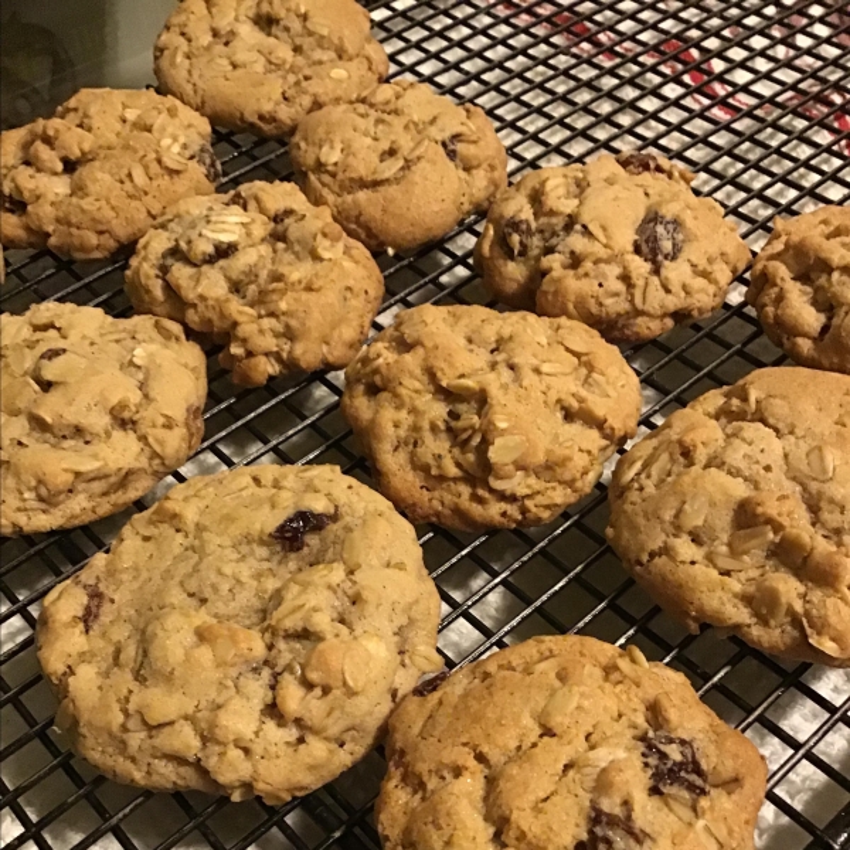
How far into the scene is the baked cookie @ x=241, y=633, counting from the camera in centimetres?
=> I'd estimate 28.2 centimetres.
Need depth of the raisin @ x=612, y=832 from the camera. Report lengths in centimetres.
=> I'd estimate 26.0 centimetres.
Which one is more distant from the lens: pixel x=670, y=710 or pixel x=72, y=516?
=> Pixel x=72, y=516 sits farther back.
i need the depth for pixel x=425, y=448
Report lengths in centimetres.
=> It's about 32.2 centimetres away.
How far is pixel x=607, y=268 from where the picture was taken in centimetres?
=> It's about 34.9 centimetres away.
